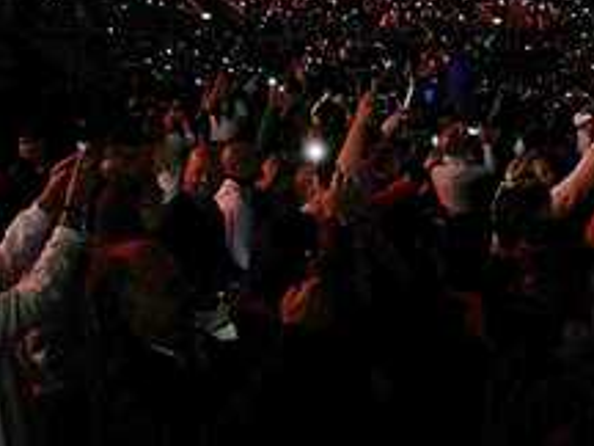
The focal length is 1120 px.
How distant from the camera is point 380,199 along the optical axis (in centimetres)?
577

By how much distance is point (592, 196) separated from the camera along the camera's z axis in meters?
6.87

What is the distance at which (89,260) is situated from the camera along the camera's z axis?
4.72 metres

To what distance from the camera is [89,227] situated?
5217 mm

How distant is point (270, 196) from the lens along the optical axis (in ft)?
23.1

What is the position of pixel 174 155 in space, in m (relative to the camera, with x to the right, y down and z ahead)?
(-1.07, -0.61, 10.03)

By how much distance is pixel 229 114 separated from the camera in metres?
13.0

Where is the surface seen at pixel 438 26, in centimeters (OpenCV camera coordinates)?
(384, -535, 2983)

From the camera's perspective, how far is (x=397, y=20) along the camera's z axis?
2905 centimetres

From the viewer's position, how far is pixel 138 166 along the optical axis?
6.06 m

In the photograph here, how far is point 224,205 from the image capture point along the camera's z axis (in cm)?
720
